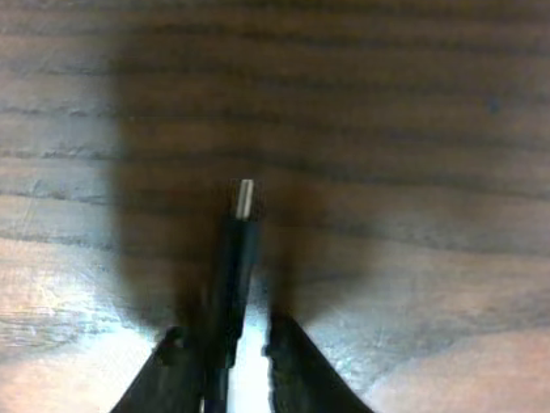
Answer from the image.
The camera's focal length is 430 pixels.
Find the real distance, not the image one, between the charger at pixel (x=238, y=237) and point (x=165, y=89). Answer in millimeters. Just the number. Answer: 33
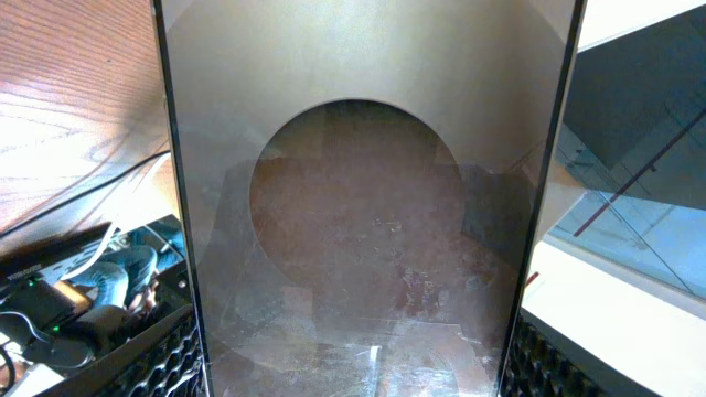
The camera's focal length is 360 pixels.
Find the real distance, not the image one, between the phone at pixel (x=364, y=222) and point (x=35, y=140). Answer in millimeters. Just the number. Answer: 348
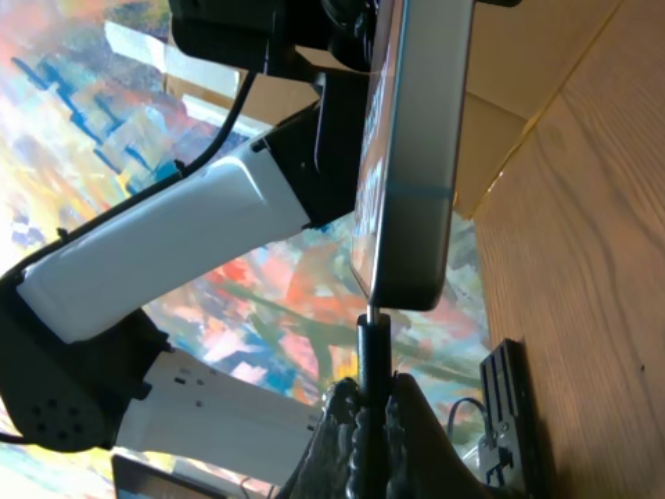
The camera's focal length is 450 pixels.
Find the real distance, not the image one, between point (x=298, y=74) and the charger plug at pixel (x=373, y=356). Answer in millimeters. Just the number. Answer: 200
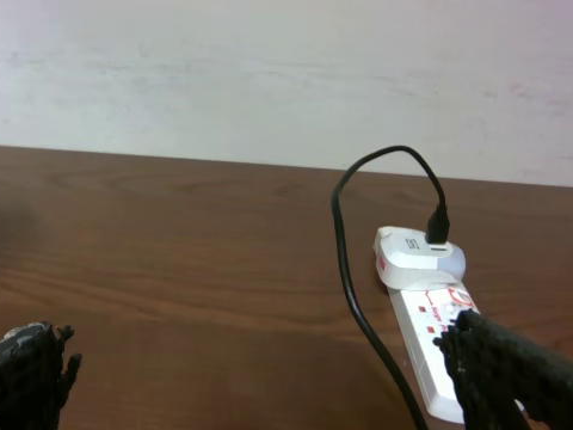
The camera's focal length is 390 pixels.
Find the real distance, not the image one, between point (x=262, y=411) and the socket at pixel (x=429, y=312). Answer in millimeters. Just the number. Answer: 152
